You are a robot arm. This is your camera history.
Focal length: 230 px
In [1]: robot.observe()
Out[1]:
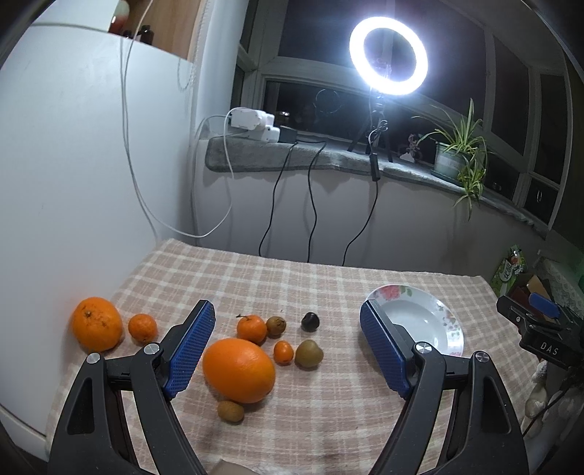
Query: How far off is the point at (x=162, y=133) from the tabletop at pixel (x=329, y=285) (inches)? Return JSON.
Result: {"estimate_in": 16.8}
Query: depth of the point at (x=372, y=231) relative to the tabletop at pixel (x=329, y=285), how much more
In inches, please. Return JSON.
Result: {"estimate_in": 8.4}
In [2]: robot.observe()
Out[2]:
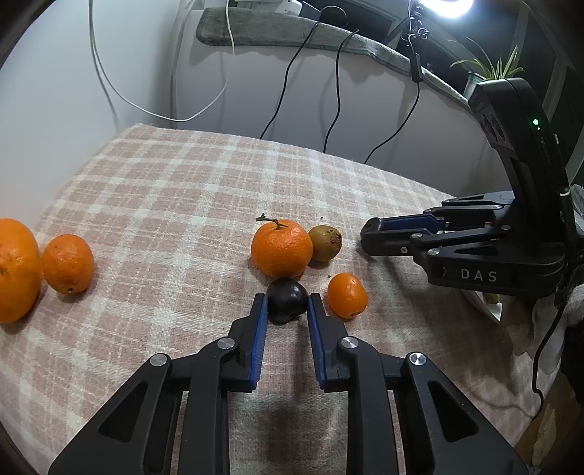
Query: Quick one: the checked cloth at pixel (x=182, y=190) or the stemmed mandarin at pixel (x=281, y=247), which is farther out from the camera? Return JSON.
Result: {"estimate": "checked cloth"}
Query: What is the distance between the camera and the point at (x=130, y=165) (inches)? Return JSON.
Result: {"estimate_in": 7.0}
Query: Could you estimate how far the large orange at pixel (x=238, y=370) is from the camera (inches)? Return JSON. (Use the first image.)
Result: {"estimate_in": 6.7}
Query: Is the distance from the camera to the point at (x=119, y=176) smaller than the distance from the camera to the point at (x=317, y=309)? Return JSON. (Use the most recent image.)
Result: {"estimate": false}
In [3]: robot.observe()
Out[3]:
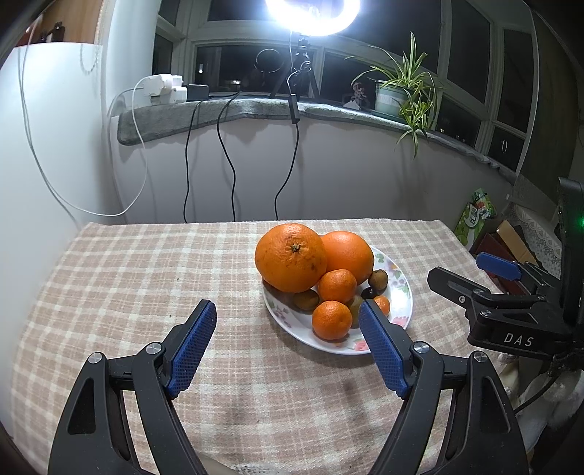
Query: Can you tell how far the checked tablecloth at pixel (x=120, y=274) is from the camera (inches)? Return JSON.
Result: {"estimate_in": 9.8}
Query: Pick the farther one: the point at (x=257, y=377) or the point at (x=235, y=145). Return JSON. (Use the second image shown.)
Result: {"estimate": "point at (x=235, y=145)"}
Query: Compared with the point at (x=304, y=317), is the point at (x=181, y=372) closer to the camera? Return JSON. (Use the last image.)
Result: {"estimate": true}
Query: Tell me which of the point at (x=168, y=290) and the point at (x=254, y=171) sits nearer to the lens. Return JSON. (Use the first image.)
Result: {"estimate": "point at (x=168, y=290)"}
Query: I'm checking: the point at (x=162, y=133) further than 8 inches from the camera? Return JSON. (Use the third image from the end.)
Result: {"estimate": true}
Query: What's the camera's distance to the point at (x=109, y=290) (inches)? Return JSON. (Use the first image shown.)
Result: {"estimate_in": 10.3}
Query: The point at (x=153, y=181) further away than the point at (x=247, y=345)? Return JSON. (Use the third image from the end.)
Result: {"estimate": true}
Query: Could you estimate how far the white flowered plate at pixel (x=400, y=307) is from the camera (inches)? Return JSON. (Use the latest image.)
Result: {"estimate_in": 8.9}
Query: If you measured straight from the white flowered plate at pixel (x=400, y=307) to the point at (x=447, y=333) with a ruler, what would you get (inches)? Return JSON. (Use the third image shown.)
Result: {"estimate_in": 3.6}
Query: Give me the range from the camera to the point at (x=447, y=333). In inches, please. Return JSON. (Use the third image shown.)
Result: {"estimate_in": 8.7}
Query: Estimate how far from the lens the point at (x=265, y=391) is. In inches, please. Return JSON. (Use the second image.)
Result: {"estimate_in": 3.7}
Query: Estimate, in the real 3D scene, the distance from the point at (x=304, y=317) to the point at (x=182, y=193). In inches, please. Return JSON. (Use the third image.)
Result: {"estimate_in": 17.5}
